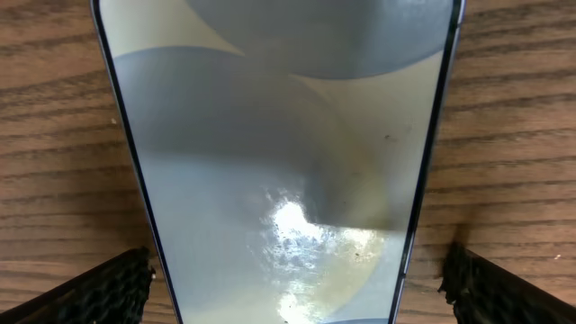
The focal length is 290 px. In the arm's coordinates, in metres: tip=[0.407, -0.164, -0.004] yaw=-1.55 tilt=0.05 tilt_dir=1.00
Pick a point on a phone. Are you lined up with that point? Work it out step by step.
Phone: pixel (279, 93)
Spot straight below the gripper: (285, 266)
Gap right in the image ≈ -0.002 m
Gap up in the image ≈ 0.057 m
Image right, in the arm's axes = (cos(yaw), sin(yaw)) = (cos(-1.55), sin(-1.55)) = (0.021, -1.000)
Image up, in the arm's axes = (-sin(yaw), cos(yaw)) = (1.000, 0.021)
Move = gap right × image right + gap up × image up = -0.002 × (0.021, -1.000) + 0.057 × (1.000, 0.021) = (0.057, 0.003) m
New position = tip + move = (0.407, -0.164) + (0.057, 0.003) = (0.464, -0.161) m
Distance to move = √(0.057² + 0.003²) = 0.057 m
Lined up (within 0.02 m)? 0.057 ≥ 0.02, so no
